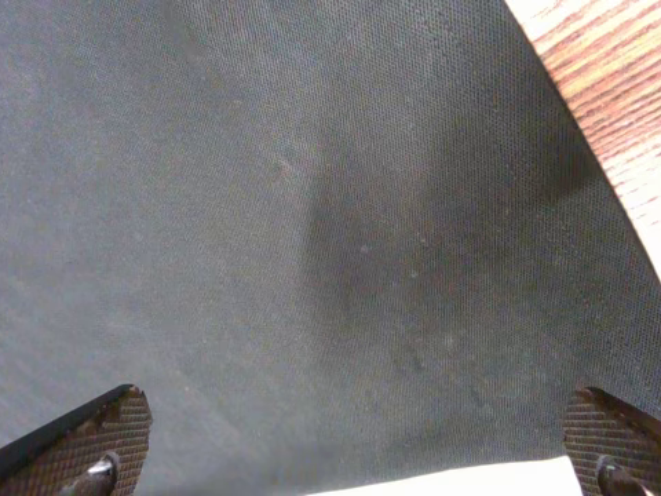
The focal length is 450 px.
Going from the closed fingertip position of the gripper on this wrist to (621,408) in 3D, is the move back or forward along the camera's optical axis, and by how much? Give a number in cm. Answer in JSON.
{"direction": "back", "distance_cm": 1.9}

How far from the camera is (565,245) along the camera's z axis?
132 millimetres

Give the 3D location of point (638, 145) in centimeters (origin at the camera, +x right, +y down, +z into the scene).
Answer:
(8.2, -2.7, 11.4)

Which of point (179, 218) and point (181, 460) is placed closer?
point (179, 218)

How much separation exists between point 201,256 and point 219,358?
0.052 meters

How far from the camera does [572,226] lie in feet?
0.422

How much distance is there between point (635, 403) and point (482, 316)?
6.1 cm

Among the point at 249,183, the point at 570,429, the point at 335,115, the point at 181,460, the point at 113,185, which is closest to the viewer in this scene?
the point at 570,429

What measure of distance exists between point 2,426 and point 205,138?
27.4 centimetres

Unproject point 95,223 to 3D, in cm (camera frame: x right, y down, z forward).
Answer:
(-9.8, -1.0, 19.2)

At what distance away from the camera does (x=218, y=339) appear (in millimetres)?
200

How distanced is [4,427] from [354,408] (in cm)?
25.4

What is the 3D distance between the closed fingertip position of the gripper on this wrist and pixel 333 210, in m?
0.075

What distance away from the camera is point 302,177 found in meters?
0.151

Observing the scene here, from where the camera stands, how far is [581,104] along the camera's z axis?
0.374 feet

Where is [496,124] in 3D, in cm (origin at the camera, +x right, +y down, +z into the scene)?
(4.7, -3.5, 12.3)

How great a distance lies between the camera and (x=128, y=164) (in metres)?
0.173

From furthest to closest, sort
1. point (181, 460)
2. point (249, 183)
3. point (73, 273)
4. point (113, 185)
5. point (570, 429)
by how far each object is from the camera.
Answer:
point (181, 460) > point (73, 273) > point (113, 185) > point (249, 183) > point (570, 429)

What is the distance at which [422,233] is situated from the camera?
5.74 inches

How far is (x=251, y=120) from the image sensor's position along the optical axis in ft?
0.486

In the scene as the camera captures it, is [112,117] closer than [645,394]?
No

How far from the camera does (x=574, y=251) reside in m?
0.132

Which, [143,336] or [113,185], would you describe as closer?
[113,185]

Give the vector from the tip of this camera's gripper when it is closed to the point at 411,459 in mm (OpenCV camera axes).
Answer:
(30, 59, 100)

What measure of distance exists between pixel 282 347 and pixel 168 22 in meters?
0.126

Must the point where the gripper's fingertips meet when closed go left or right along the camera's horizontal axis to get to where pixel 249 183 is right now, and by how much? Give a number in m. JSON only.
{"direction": "left", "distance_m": 0.034}

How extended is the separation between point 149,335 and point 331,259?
10.6 cm
